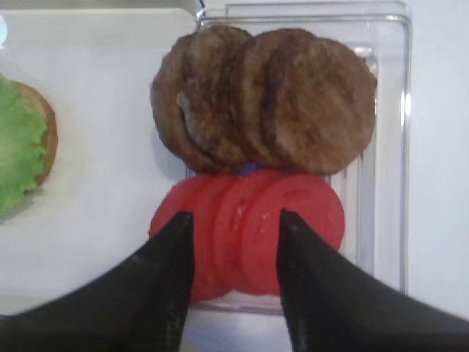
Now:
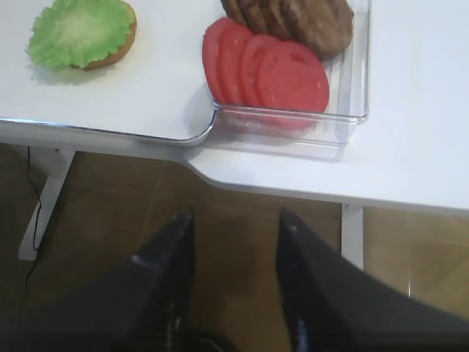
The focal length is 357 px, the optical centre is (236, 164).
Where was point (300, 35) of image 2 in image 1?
[297, 167]
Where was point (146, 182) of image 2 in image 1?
hidden
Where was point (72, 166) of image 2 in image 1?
hidden
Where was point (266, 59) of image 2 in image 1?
[249, 222]
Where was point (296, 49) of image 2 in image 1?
[292, 184]
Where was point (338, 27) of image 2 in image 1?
[354, 118]
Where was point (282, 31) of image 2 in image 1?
[267, 161]
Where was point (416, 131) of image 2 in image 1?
[465, 262]
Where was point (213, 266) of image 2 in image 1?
hidden
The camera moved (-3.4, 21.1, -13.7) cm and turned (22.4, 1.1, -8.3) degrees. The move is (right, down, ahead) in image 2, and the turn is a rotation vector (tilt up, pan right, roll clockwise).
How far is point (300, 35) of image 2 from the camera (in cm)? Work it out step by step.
Match in image 1: (297, 167)
Lens distortion: small
With the camera's turn undone = (297, 167) rotated by (-22.4, -1.1, 8.3) degrees = (283, 323)
Disparity in y = 323 − 35 = 288 px
Pixels from centre = 323 − 164 = 159 px
Depth = (focal length × move down − pixels from centre × move ahead) ÷ disparity = (357 × 21.1 − 159 × (-13.7)) ÷ 288 = (7532.7 − (-2178.3)) ÷ 288 = 9711 ÷ 288 = 33.7 cm
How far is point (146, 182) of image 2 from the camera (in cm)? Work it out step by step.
Match in image 1: hidden, so can't triangulate
Depth ≈ 119.6 cm
